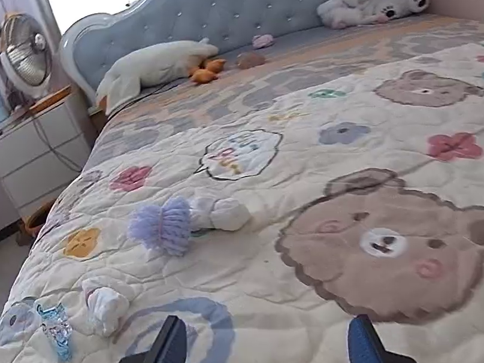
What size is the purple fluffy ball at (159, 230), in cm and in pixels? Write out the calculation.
Real size: about 5.5 cm
Edge pixels: (155, 249), (167, 200)
Apparent size = sqrt((167 - 155)^2 + (249 - 200)^2) = 50 px
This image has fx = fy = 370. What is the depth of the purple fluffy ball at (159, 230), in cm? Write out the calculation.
Distance from the camera = focal length * real size / apparent size = 370 * 5.5 / 50 = 40.7 cm
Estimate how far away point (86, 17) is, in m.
1.695
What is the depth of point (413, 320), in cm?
25.3
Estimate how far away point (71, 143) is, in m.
1.713
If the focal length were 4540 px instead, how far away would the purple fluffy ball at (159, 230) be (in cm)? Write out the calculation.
Distance from the camera = focal length * real size / apparent size = 4540 * 5.5 / 50 = 499.4 cm
